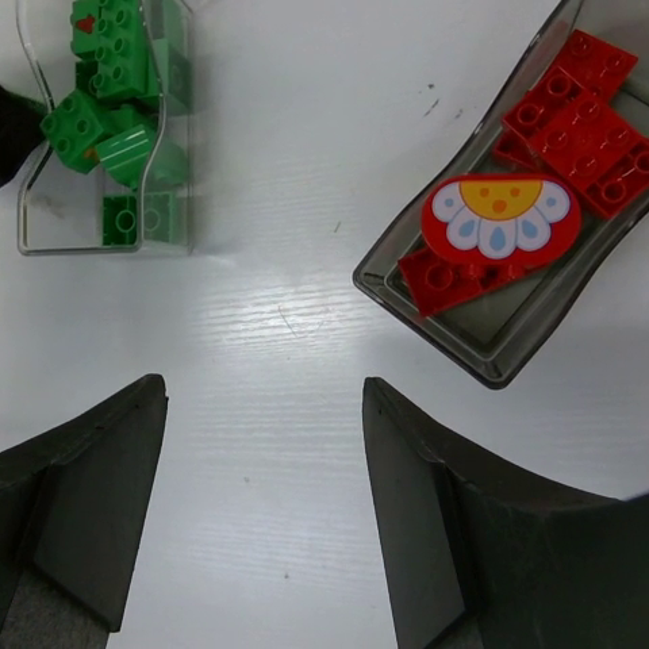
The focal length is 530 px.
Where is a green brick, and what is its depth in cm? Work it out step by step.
Location: (79, 122)
Edges: (57, 155), (102, 110)
Apparent size = √((102 − 57)² + (155 − 110)²) = 64 px
Actual size ≈ 3.7 cm
Distance = focal length × actual size / apparent size = 530 × 3.7 / 64 = 30.6 cm
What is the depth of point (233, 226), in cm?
32.2
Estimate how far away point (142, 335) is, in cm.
34.4
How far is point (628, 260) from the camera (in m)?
0.26
